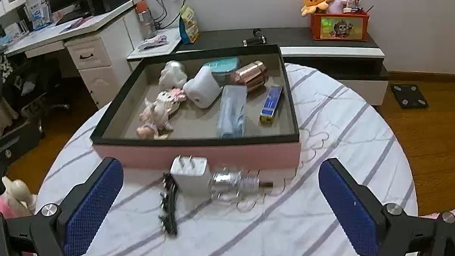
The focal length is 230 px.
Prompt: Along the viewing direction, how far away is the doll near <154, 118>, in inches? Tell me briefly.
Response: Around 13.3 inches.

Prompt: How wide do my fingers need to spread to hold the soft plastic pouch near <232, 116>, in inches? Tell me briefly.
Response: roughly 1.3 inches

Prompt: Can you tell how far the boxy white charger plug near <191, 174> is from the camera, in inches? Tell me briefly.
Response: About 9.6 inches from the camera.

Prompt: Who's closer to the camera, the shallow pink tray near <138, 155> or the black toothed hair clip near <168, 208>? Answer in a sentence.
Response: The black toothed hair clip is nearer.

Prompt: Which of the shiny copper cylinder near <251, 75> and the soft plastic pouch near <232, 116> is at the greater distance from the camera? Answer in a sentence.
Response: The shiny copper cylinder is more distant.

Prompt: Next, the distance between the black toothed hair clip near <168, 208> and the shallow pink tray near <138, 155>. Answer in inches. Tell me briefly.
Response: 3.3 inches

